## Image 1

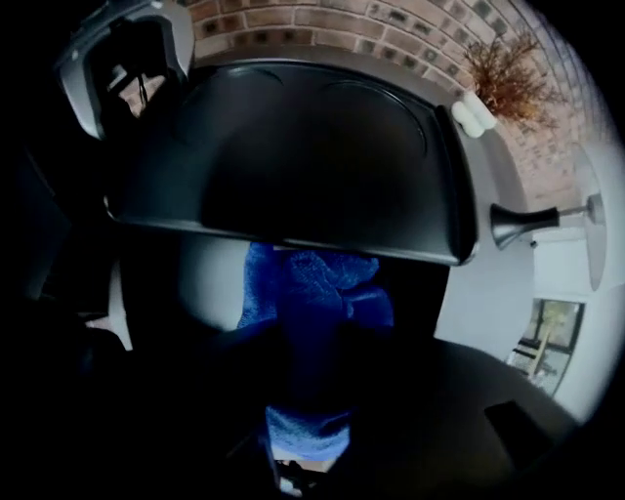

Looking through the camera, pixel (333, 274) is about 9.9 centimetres away.
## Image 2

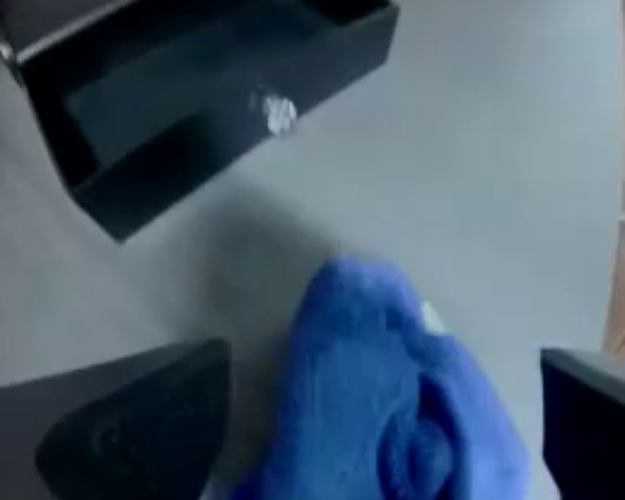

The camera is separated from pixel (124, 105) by 25.1 centimetres.
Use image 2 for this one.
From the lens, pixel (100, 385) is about 6.0 centimetres away.
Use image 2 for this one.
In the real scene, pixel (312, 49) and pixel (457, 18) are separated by 21.0 centimetres, point to point.
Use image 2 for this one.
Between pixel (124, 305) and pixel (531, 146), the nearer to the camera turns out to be pixel (124, 305).
